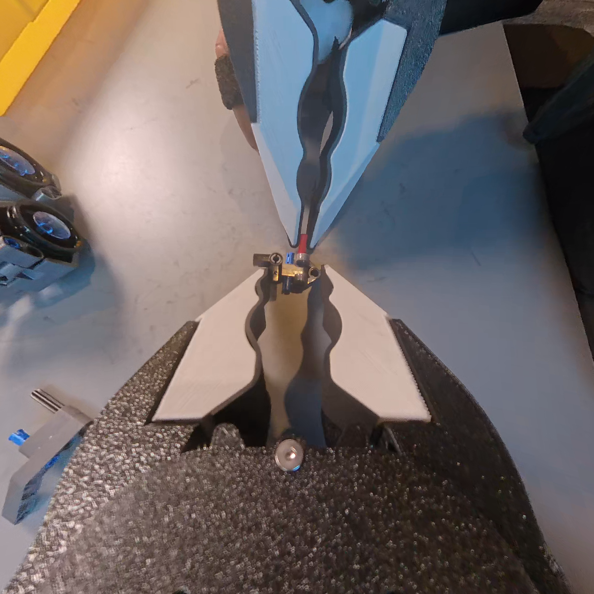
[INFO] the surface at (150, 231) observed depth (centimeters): 16
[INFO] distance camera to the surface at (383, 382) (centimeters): 7
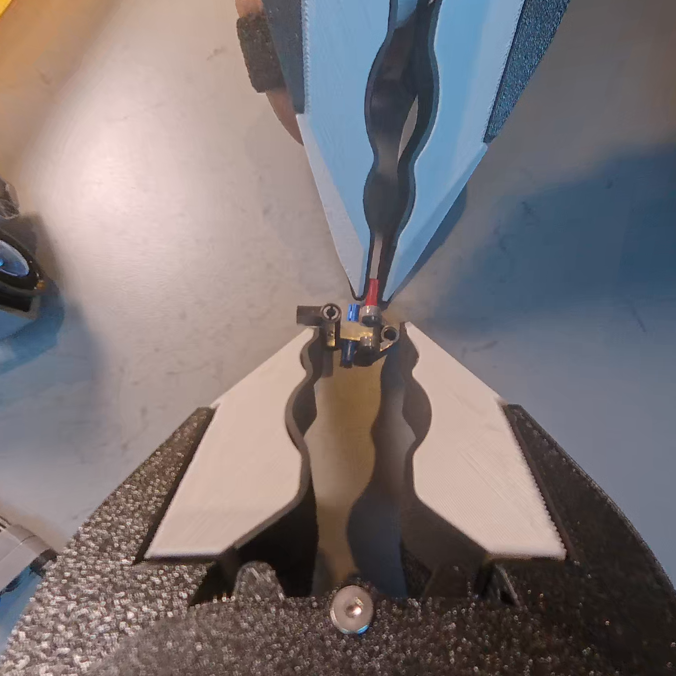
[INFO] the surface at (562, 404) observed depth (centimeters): 14
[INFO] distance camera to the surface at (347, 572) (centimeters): 13
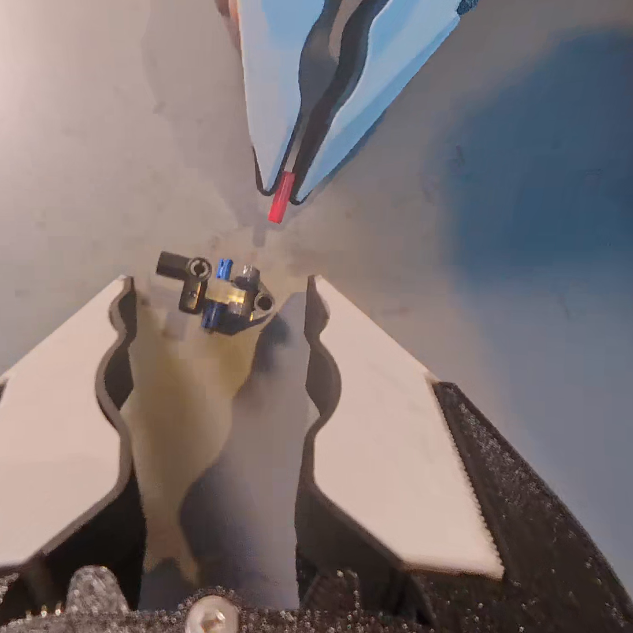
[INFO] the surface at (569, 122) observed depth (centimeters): 22
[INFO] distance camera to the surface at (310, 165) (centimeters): 15
